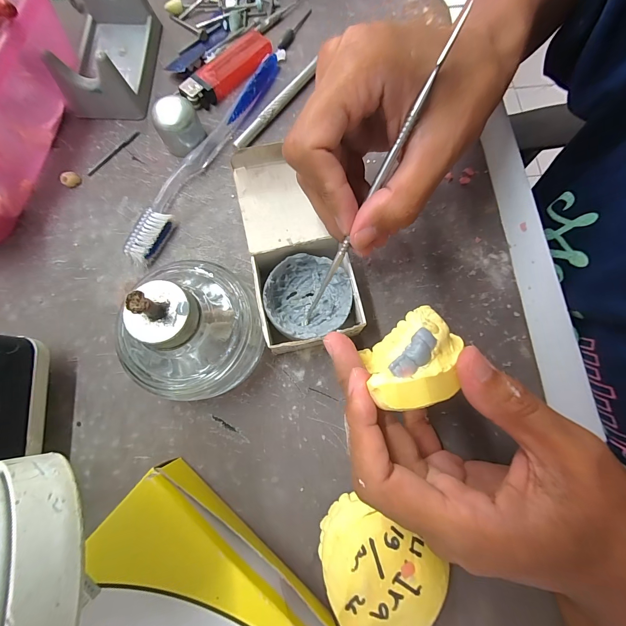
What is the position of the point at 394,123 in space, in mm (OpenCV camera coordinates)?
(36, -84, 138)

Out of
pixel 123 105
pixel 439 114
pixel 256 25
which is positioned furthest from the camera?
pixel 256 25

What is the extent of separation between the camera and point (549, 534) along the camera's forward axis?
0.109 meters

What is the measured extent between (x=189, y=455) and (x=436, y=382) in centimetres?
14.6

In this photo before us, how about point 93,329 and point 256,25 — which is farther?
point 256,25

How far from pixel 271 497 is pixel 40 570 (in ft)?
0.390

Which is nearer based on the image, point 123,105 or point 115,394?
point 115,394

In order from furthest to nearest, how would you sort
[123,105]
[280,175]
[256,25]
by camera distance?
[256,25], [123,105], [280,175]

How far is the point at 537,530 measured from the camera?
0.109m

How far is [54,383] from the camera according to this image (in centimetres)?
19.0

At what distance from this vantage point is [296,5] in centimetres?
26.1

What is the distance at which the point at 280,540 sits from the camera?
0.173 m

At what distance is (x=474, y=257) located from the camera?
0.212 m

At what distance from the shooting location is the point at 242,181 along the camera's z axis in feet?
0.588

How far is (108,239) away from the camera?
8.41 inches

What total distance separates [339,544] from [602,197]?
27.6 centimetres

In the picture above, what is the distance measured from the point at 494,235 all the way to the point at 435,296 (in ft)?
0.205

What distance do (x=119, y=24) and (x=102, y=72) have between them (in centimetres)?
8.6

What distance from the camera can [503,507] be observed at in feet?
0.367

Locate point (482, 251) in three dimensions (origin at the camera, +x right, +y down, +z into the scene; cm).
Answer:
(11.6, -4.2, 21.3)

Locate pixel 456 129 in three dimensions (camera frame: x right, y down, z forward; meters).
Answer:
(0.063, -0.081, 0.137)

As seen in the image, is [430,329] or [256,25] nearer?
[430,329]

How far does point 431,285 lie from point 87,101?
276 mm
